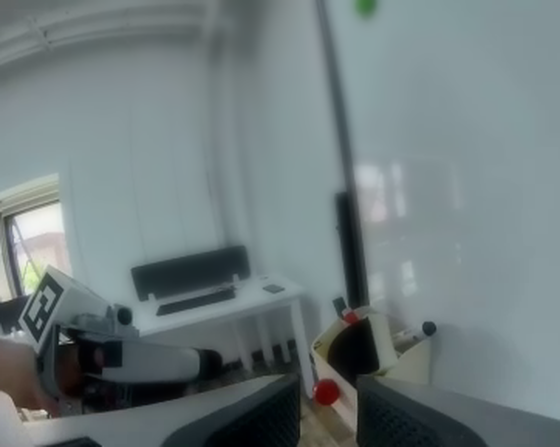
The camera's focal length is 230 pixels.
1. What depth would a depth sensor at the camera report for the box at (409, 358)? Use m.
0.178
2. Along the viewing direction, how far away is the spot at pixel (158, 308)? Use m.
1.286
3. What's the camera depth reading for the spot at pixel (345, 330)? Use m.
0.214
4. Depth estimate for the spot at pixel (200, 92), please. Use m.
1.734
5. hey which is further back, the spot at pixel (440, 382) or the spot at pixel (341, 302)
spot at pixel (341, 302)
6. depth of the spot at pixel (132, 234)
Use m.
1.580
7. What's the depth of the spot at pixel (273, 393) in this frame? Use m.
0.078
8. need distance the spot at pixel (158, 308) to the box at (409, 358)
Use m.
1.437
